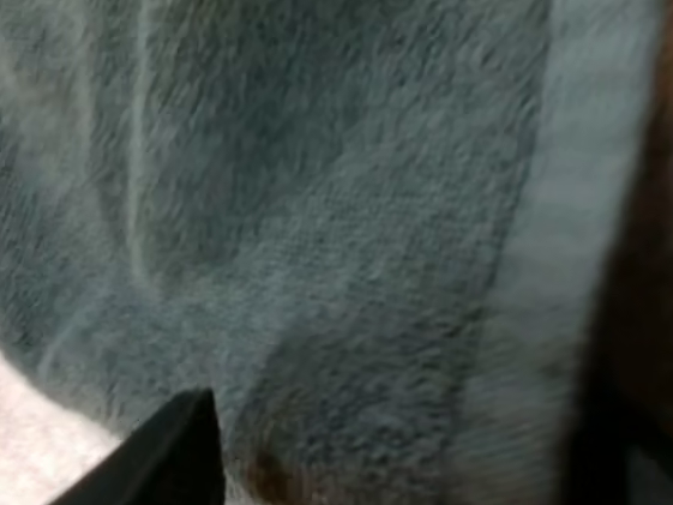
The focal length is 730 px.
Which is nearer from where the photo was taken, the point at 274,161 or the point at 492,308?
the point at 492,308

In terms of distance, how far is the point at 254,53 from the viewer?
0.411ft

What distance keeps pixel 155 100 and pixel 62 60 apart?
0.130 ft

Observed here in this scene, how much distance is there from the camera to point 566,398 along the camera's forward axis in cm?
9.7

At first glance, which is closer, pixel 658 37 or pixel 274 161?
pixel 658 37

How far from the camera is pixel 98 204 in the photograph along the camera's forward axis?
0.165 metres

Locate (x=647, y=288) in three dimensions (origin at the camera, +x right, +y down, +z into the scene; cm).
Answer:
(4.3, 0.5, 9.9)

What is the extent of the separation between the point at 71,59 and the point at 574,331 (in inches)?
4.86

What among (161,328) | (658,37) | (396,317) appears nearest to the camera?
(658,37)

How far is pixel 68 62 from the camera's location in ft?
0.537

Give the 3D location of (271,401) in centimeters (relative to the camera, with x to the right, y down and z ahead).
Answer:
(-1.1, 2.6, 12.8)

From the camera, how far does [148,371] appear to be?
0.157 metres

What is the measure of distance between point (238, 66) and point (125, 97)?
0.116ft

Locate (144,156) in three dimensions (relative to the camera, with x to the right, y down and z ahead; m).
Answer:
(-0.037, -0.019, 0.144)

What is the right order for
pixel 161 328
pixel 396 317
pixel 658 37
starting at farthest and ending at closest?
pixel 161 328 > pixel 396 317 > pixel 658 37

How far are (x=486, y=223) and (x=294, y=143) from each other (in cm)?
3.9

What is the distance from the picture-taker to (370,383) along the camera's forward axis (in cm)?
11.5

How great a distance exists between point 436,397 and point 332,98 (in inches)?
1.98

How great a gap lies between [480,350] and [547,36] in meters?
0.044

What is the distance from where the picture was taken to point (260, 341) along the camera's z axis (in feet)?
0.428

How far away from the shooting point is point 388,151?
0.369ft

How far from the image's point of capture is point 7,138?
18.2 cm
